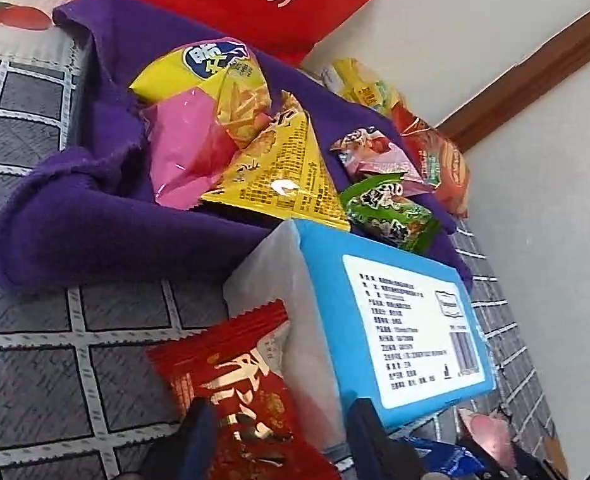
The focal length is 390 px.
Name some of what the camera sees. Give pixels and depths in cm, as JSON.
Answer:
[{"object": "red packet", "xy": [246, 427], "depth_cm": 11.4}]

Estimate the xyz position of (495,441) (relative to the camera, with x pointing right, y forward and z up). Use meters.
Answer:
(0.171, 0.260, -0.159)

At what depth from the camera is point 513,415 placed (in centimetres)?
34.1

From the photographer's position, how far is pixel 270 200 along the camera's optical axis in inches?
7.10

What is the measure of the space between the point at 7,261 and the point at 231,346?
86 mm

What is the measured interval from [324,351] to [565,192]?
0.689 metres

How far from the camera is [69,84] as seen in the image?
0.612 ft

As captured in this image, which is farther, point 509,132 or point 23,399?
point 509,132

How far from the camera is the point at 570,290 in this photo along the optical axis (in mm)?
572

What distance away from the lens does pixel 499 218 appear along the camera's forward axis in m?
0.685

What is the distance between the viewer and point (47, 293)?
4.75 inches

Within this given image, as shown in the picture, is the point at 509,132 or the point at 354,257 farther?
the point at 509,132

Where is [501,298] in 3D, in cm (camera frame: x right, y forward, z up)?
(31.3, 52.4, -7.7)

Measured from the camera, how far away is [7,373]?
0.095m

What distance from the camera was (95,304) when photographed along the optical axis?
0.132m

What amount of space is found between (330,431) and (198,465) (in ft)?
0.171

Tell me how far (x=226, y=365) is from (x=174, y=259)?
0.050 m
